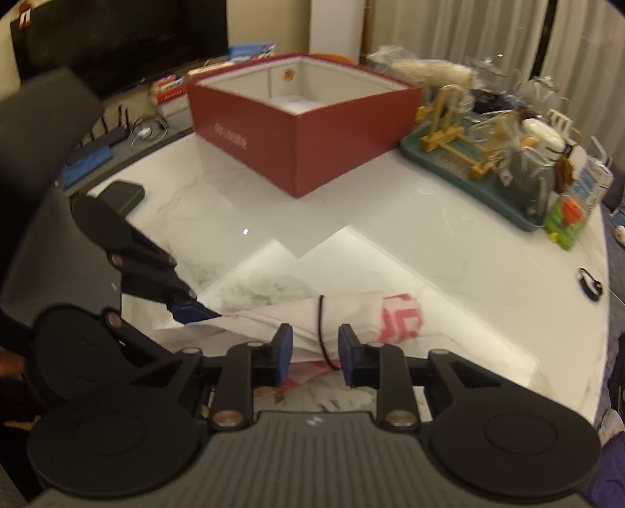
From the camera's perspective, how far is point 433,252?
11.49 inches

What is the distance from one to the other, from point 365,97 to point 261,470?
350 millimetres

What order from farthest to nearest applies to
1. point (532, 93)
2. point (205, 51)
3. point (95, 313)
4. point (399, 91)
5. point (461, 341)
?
point (205, 51) > point (532, 93) > point (399, 91) > point (461, 341) > point (95, 313)

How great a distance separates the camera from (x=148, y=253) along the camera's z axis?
0.527 ft

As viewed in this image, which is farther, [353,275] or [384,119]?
[384,119]

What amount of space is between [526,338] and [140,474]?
1.030 ft

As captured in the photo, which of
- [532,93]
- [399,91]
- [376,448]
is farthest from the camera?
[532,93]

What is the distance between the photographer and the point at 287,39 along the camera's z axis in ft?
5.082

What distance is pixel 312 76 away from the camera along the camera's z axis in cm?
47.5

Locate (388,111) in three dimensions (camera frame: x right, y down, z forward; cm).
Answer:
(9.6, -21.1, 33.9)

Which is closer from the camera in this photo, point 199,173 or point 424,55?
point 199,173

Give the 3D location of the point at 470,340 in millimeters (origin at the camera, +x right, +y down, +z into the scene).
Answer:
(140, 63, 232)

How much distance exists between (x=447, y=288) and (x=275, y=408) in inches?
7.55

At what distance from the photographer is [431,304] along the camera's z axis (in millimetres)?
253

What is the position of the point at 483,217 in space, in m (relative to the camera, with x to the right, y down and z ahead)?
(0.220, -0.069, 0.333)

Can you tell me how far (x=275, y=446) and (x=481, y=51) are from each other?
219.0cm

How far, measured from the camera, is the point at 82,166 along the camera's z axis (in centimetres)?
100.5

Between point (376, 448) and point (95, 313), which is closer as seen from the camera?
point (376, 448)

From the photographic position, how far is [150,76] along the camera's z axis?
1.120m

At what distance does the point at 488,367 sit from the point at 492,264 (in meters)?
0.125

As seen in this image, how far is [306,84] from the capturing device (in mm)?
492

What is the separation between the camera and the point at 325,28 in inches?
56.49

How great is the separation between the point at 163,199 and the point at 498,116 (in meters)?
0.462
